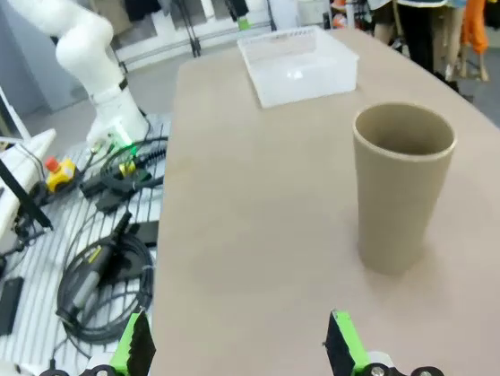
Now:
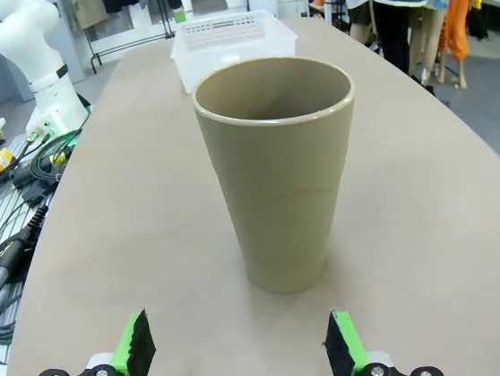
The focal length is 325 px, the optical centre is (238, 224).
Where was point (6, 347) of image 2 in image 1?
[103, 347]
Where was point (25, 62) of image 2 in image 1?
[88, 76]
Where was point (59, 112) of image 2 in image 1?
[122, 123]
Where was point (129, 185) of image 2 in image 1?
[237, 192]
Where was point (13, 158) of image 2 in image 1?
[76, 168]
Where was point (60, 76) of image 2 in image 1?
[122, 89]
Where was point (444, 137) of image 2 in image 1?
[486, 144]
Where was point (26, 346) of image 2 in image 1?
[169, 338]
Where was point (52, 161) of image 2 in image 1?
[123, 169]
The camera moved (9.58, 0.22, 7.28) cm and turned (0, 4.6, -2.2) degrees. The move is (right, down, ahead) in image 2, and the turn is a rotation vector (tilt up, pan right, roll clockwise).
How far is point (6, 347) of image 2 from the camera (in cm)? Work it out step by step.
Same point in image 1: (103, 347)
Lens distortion: too large to triangulate
Depth ≈ 39.7 cm
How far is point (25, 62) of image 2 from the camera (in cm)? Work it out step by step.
Same point in image 1: (88, 76)
Lens distortion: too large to triangulate
Depth ≈ 59.5 cm
